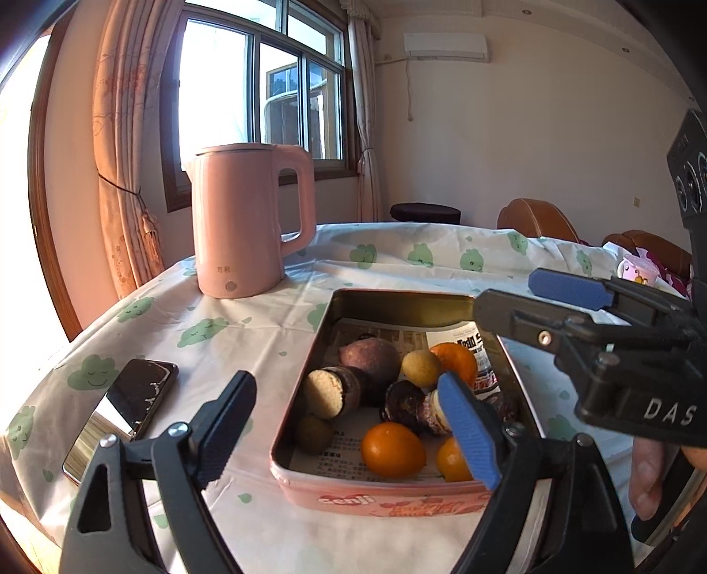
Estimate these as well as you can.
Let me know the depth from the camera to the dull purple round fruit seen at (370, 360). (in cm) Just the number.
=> 18.2
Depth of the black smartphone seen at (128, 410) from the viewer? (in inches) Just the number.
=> 6.4
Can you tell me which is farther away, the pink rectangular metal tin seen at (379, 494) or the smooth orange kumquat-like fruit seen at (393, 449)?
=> smooth orange kumquat-like fruit
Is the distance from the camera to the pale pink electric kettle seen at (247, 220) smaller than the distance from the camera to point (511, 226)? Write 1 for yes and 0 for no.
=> 1
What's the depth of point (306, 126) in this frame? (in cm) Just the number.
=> 157.5
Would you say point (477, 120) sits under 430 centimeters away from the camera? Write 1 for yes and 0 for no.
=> 1
